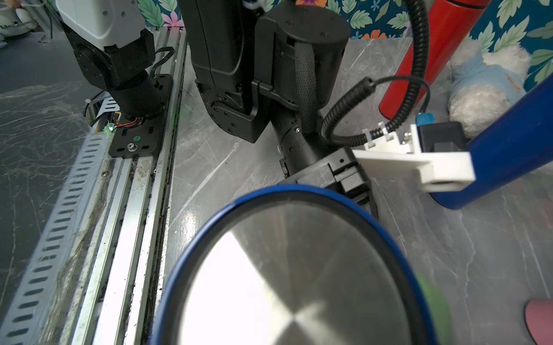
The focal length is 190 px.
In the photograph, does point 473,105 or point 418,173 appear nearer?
point 418,173

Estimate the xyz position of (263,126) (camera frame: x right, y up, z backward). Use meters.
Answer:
(-0.023, 0.041, -0.202)

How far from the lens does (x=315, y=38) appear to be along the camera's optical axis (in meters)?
0.134

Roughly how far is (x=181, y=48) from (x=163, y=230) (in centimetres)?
41.7

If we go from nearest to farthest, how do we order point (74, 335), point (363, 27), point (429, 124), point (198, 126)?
1. point (429, 124)
2. point (74, 335)
3. point (198, 126)
4. point (363, 27)

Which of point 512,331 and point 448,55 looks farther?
point 448,55

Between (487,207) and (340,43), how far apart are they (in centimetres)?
36.2

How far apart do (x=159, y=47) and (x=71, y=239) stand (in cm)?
41.6

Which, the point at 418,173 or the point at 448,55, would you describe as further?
the point at 448,55

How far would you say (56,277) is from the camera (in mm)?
222

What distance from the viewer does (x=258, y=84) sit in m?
0.167

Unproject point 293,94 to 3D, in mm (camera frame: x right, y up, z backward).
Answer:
(7, 56, -158)

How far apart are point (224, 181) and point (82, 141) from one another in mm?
238

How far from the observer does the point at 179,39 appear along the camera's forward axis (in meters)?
0.496

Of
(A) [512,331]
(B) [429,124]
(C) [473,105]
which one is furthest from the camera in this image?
(C) [473,105]

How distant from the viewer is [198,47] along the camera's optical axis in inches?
6.07

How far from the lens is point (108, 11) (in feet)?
0.691

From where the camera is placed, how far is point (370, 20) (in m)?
0.605

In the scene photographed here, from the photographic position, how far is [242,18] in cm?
14.1

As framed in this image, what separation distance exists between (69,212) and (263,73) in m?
0.312

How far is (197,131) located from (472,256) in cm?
46.2

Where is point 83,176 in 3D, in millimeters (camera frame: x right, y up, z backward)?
(-294, -13, -282)

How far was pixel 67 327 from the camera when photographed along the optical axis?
20.3cm
